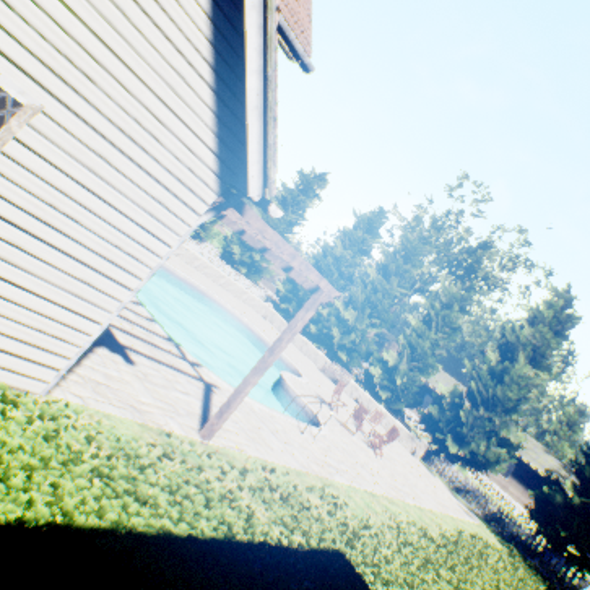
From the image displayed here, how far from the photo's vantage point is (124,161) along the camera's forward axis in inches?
221

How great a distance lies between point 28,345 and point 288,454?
6854 mm

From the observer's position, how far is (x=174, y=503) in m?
6.47

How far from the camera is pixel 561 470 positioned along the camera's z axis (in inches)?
1873

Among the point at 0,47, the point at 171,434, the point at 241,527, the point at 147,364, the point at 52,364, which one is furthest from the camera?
the point at 147,364

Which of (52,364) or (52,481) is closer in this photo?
(52,481)

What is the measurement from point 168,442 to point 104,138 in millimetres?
4191

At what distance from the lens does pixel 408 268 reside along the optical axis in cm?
3635

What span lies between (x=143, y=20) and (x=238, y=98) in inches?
51.9

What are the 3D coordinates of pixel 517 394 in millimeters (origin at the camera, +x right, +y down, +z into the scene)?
(12918, 5657, 29415)

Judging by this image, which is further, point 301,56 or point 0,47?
point 301,56

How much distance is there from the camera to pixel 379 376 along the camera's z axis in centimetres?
3310

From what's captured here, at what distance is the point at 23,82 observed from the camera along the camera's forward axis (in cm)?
472

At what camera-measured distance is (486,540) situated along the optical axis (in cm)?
2119

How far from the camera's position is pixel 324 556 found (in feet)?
27.4

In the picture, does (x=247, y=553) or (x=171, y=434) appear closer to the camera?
(x=247, y=553)

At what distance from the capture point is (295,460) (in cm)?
1166

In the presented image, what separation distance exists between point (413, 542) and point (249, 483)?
591 centimetres

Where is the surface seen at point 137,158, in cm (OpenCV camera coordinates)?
(-164, -148, 567)

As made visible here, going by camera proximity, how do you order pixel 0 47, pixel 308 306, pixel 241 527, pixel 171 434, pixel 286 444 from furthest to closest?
pixel 286 444 → pixel 308 306 → pixel 171 434 → pixel 241 527 → pixel 0 47

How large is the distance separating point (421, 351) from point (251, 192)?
28581mm

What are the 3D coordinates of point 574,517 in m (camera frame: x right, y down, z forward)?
(14.49, 11.39, 26.65)

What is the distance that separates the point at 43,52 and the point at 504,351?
106ft
